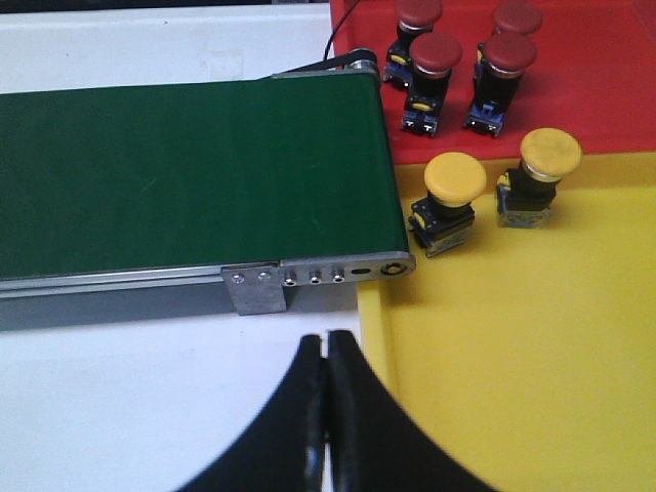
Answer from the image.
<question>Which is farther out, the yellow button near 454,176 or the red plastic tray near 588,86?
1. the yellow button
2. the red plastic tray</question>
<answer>2.</answer>
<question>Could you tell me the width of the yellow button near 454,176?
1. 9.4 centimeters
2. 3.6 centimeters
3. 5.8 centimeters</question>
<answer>2.</answer>
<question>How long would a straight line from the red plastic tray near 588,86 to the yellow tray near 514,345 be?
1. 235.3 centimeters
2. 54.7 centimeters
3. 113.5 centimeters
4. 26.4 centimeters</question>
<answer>4.</answer>
